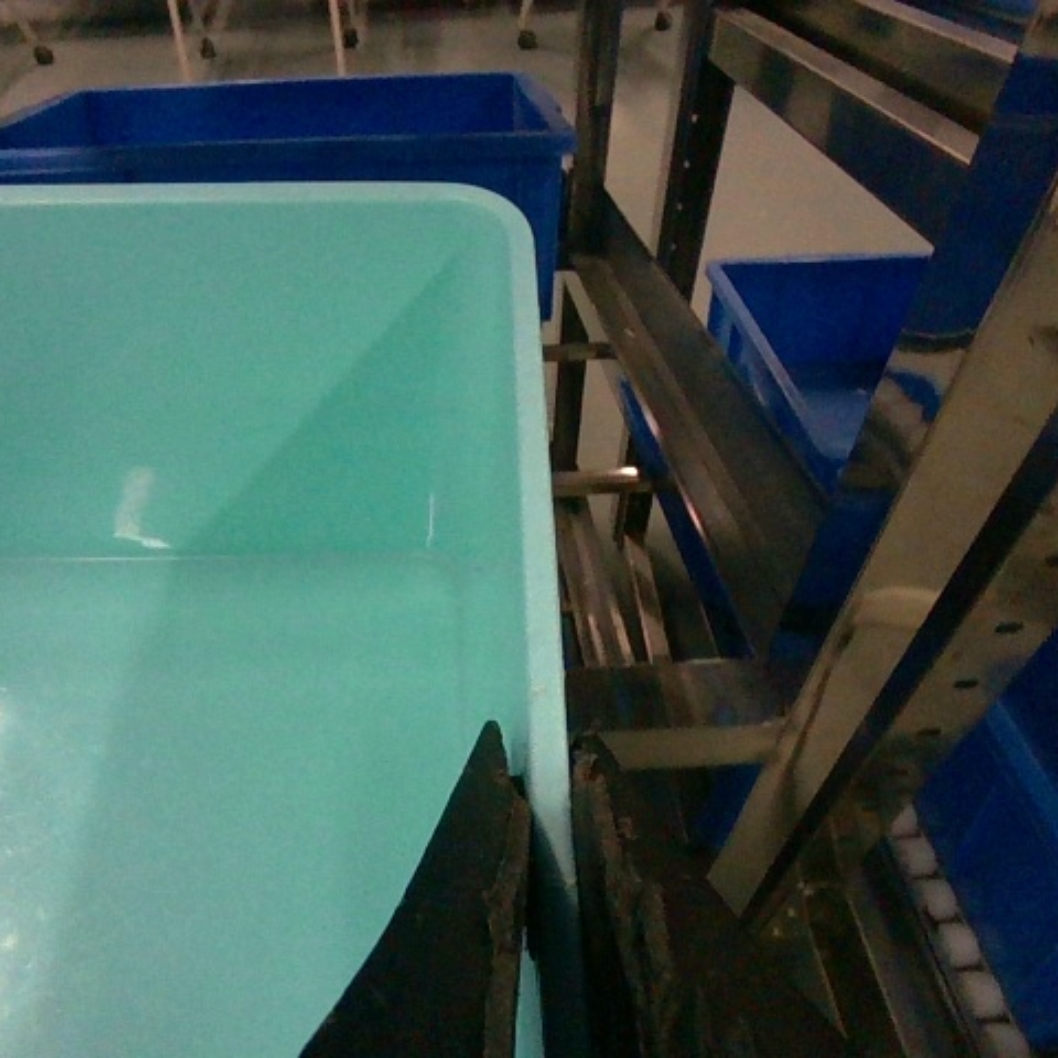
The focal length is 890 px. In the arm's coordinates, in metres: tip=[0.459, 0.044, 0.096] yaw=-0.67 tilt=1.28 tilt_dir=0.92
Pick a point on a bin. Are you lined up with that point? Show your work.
Bin: pixel (203, 640)
Going straight down, the gripper lands at: (540, 741)
Error right in the picture ≈ -0.074 m
Error up in the picture ≈ 0.070 m
Picture right, in the arm's axes = (cos(yaw), sin(yaw)) = (cos(-0.67), sin(-0.67)) = (0.784, -0.621)
Picture up, in the arm's axes = (-sin(yaw), cos(yaw)) = (0.621, 0.784)
Move = error right * picture right + error up * picture up = -0.074 * (0.784, -0.621) + 0.070 * (0.621, 0.784) = (-0.015, 0.101) m
New position = tip + move = (0.459, 0.044) + (-0.015, 0.101) = (0.444, 0.145) m
Length of the move = sqrt((-0.015)^2 + 0.101^2) = 0.102 m
Lined up (within 0.02 m)? 0.102 >= 0.02, so no
